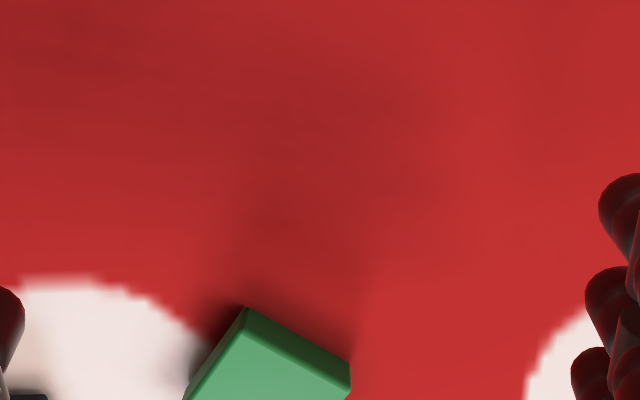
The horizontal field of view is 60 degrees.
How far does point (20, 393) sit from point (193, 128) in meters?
0.127

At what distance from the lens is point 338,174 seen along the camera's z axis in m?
0.176

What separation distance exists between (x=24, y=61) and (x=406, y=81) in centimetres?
11.3

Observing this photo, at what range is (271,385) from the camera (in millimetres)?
189

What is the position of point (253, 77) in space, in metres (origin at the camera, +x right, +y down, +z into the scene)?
(-0.020, -0.036, 0.165)

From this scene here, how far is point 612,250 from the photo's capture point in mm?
184

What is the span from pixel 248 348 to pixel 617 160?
0.430 feet

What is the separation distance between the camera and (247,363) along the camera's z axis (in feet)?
0.608

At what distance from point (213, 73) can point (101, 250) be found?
0.072 meters

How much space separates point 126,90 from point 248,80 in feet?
0.121

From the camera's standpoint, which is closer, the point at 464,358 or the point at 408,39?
the point at 408,39

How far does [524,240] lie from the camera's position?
0.183m

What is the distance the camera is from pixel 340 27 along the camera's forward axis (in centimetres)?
15.9

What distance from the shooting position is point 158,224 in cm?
18.3

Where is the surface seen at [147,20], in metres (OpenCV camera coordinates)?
(-0.049, -0.051, 0.159)

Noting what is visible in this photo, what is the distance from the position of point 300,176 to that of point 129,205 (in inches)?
2.23

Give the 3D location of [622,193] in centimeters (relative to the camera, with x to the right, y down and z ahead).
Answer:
(6.3, -0.1, 11.6)

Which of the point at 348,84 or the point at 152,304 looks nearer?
the point at 348,84

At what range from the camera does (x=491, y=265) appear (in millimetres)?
187

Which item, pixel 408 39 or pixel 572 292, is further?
pixel 572 292

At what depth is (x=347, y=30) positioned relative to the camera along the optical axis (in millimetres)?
159
